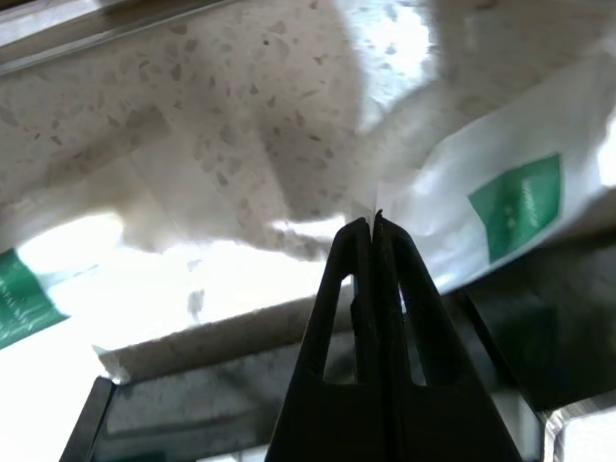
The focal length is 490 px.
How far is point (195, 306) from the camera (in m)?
0.168
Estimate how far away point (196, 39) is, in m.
0.124
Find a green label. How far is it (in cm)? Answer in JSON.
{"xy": [513, 206], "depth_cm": 15.4}
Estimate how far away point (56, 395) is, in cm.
18.3
